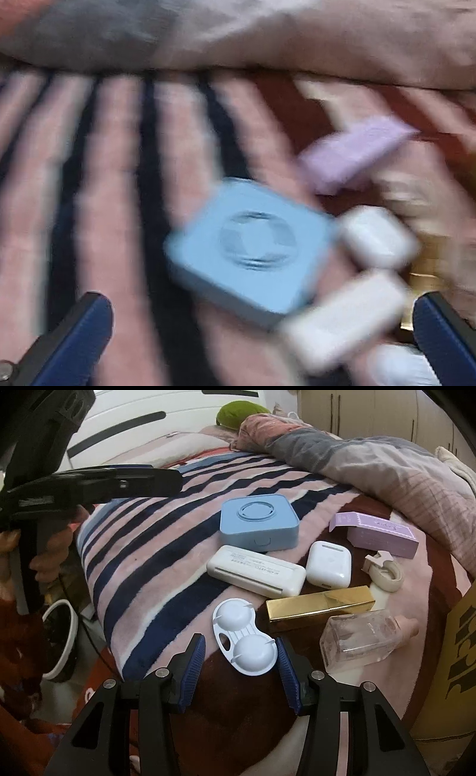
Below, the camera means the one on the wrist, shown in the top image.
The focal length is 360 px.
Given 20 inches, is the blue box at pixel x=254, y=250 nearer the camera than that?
yes
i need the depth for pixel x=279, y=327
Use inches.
7.5 inches
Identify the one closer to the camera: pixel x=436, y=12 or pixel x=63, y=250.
pixel x=63, y=250
